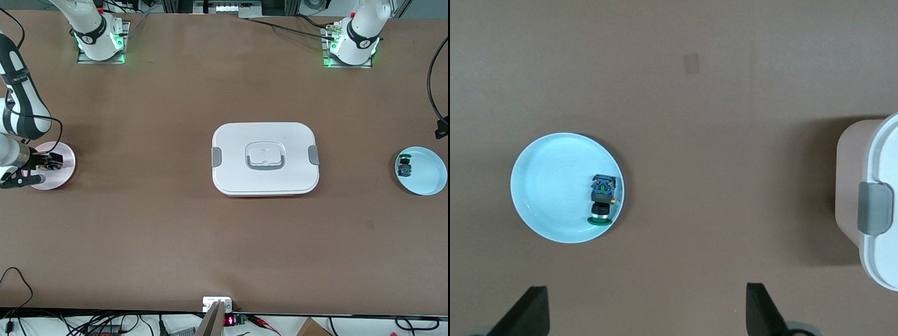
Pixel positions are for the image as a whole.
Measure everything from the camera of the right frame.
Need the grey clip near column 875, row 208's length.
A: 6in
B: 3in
B
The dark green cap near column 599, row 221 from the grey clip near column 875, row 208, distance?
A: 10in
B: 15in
B
